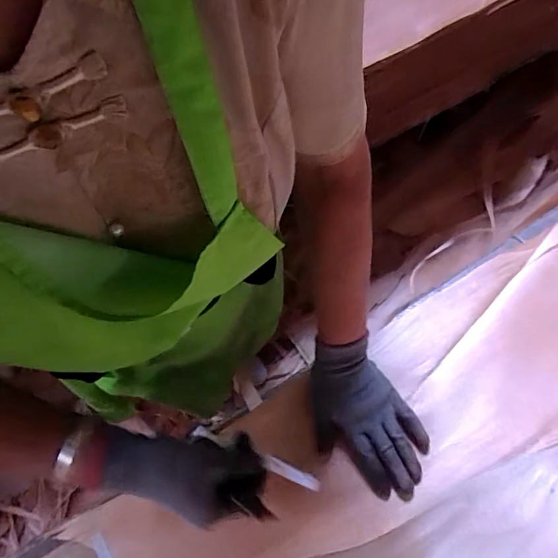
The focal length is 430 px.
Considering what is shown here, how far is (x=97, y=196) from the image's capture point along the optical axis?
0.251 meters

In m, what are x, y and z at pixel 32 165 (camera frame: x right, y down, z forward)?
(-0.124, -0.057, 0.218)

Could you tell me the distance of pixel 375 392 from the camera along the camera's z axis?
506 mm

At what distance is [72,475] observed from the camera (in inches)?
13.57

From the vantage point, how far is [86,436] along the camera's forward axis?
1.158 ft

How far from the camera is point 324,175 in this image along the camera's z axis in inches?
15.99

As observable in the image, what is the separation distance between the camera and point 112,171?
0.244m

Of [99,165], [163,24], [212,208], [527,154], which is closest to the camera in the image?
[163,24]

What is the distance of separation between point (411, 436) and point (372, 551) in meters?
0.127

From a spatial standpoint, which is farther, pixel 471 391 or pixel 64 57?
pixel 471 391

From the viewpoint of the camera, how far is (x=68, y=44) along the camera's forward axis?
0.613ft

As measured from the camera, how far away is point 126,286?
0.927 feet

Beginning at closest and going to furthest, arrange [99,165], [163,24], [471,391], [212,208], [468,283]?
[163,24], [99,165], [212,208], [471,391], [468,283]

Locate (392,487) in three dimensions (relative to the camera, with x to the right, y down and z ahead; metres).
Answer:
(0.125, 0.230, 0.478)

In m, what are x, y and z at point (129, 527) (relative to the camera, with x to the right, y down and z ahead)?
(-0.162, 0.269, 0.471)

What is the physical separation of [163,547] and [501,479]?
0.378 metres

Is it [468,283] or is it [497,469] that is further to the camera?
[468,283]

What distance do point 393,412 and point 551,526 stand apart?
201 millimetres

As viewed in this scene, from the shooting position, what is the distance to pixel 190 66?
0.671 ft

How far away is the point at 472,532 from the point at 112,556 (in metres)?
0.385

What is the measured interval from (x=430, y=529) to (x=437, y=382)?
162 mm

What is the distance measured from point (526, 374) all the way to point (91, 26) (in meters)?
0.565

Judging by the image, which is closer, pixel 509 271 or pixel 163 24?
pixel 163 24
